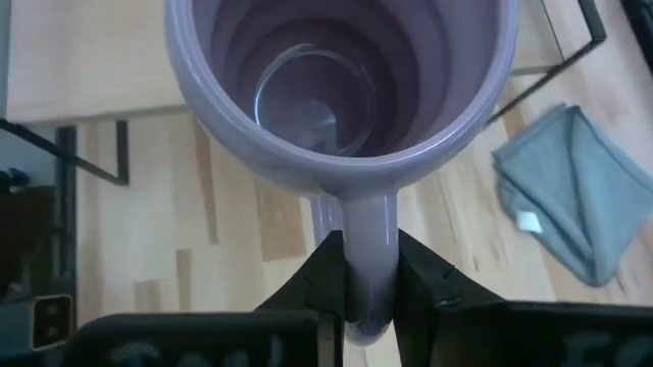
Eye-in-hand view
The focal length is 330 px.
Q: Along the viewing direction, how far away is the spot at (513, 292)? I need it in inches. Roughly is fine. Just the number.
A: 14
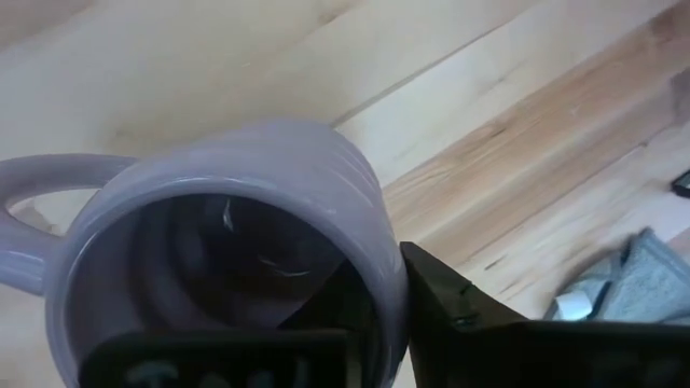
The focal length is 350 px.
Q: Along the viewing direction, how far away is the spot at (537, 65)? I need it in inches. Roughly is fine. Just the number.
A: 8
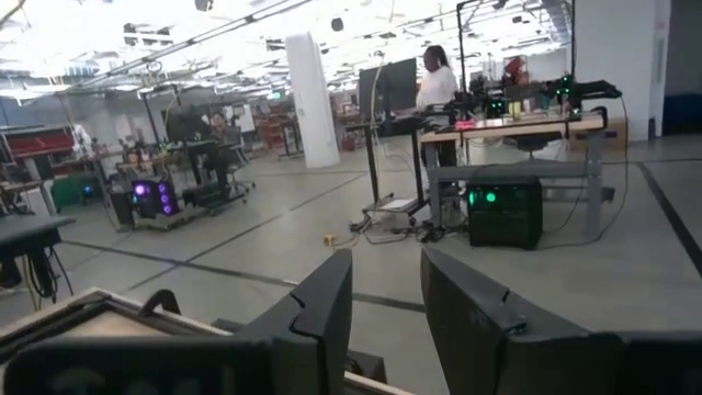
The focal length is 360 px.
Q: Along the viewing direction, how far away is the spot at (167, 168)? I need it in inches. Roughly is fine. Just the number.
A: 180
